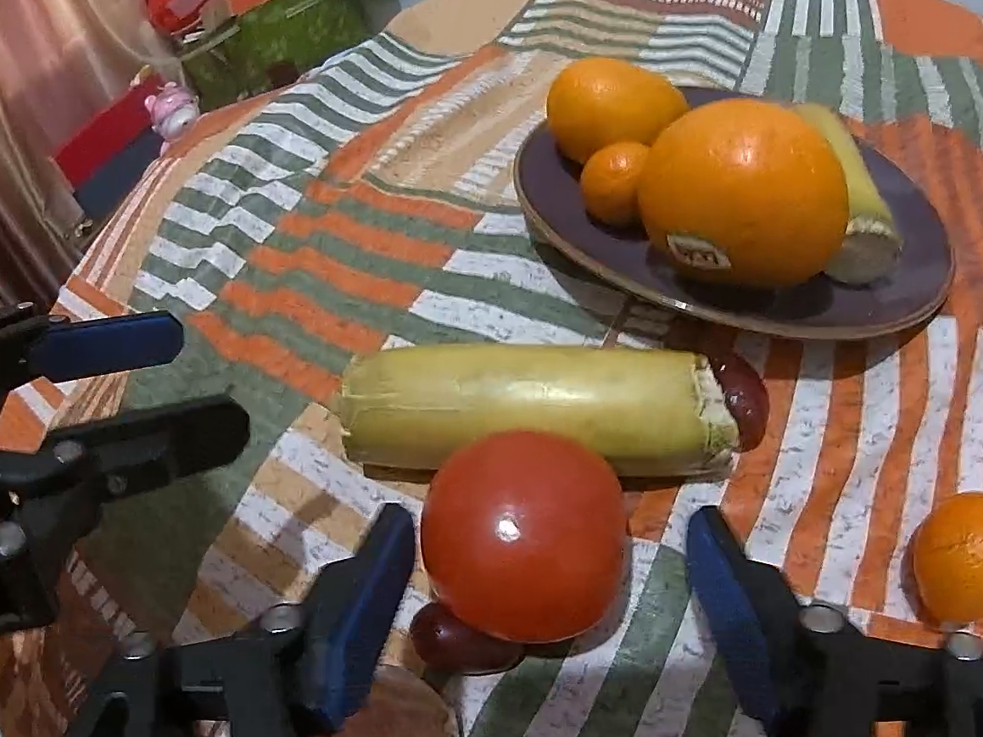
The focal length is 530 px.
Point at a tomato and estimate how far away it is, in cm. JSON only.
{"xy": [522, 516], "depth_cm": 10.1}
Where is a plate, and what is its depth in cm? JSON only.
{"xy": [814, 310], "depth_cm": 15.5}
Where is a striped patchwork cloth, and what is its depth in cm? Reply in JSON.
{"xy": [352, 214], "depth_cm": 23.0}
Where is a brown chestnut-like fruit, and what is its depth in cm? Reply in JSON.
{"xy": [446, 643], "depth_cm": 11.5}
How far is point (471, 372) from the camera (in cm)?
13.9
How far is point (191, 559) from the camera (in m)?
0.14
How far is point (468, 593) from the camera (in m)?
0.10
